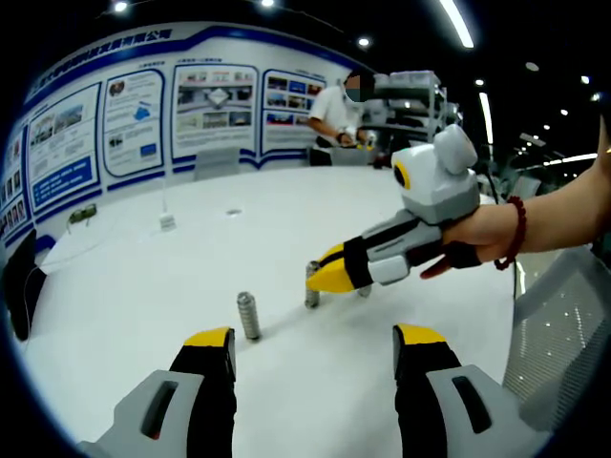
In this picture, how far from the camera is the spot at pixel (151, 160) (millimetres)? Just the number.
1434
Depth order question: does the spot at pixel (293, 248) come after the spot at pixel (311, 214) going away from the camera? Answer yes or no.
No.
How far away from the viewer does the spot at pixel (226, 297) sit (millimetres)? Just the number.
226
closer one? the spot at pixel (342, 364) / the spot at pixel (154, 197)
spot at pixel (342, 364)
